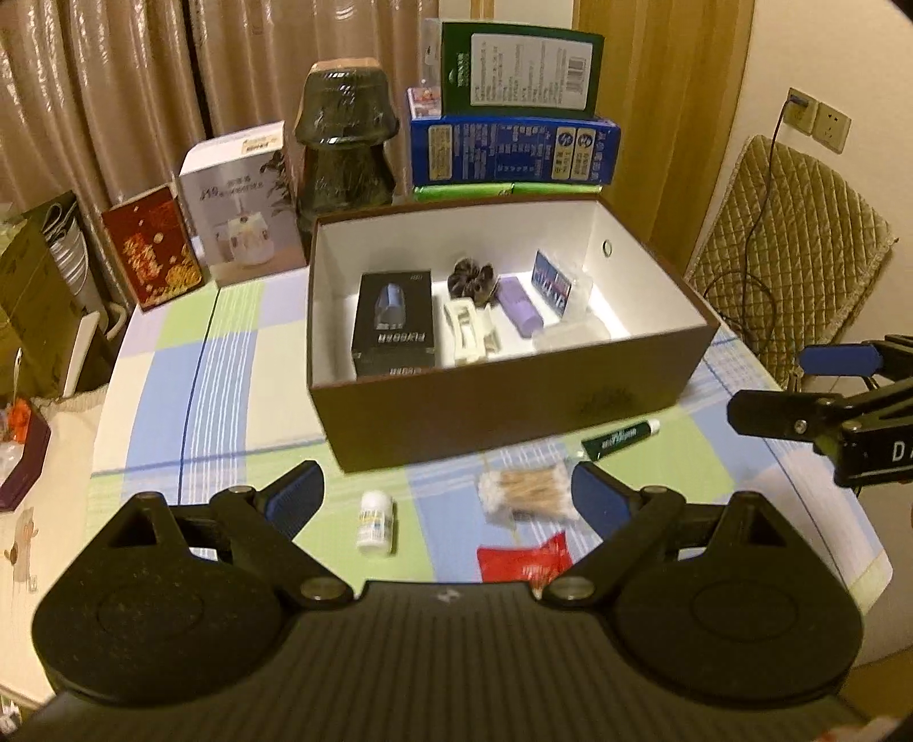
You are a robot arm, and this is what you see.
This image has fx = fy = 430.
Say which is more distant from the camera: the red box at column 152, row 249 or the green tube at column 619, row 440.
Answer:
The red box is deeper.
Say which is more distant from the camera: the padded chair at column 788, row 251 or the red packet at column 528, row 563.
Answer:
The padded chair is deeper.
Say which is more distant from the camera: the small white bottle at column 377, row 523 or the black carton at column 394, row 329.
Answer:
The black carton is deeper.
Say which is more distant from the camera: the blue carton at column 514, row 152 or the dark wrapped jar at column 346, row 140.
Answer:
The blue carton is deeper.
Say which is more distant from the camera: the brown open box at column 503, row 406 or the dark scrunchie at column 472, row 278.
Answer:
The dark scrunchie is deeper.
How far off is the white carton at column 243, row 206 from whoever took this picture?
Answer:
46.1 cm, roughly.
